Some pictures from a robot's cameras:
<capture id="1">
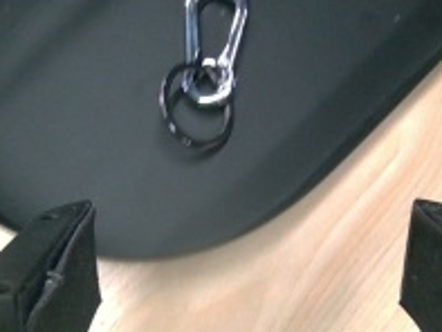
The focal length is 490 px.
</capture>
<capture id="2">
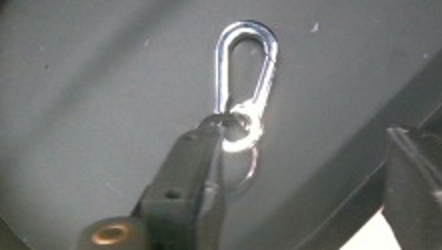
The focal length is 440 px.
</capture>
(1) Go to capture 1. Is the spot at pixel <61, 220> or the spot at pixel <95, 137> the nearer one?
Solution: The spot at pixel <61, 220>
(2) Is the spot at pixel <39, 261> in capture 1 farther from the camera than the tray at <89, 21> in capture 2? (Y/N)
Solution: N
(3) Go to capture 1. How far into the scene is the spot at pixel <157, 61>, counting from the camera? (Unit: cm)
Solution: 18.1 centimeters
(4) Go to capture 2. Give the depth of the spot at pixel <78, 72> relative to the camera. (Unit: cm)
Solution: 16.8 centimeters
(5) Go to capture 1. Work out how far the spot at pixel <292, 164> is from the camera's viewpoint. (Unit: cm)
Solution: 17.8 centimeters
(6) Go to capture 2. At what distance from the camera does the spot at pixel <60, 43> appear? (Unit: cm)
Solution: 17.0 centimeters
